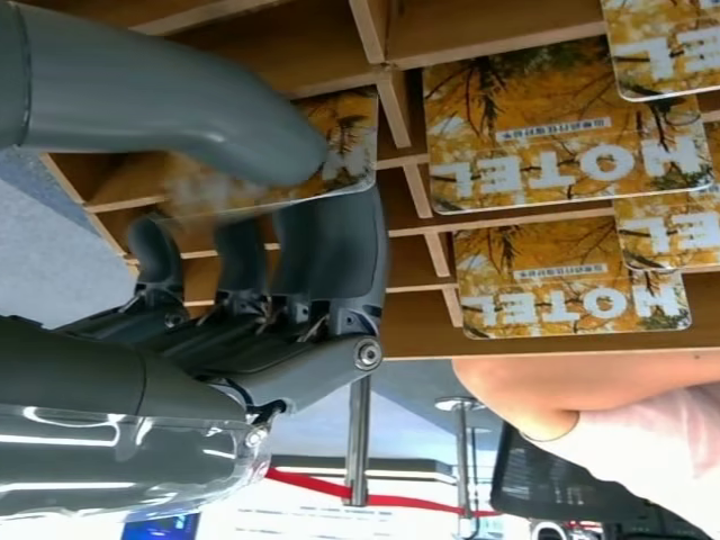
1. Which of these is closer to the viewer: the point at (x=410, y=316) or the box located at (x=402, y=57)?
It's the box located at (x=402, y=57).
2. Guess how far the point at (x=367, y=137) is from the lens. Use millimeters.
The camera is 123 millimeters from the point at (x=367, y=137).
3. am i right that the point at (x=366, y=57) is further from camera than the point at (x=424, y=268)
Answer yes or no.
no
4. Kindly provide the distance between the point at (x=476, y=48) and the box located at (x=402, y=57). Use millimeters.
I get 17 millimeters.
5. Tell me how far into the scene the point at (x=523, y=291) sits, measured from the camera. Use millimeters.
The depth is 152 millimeters.
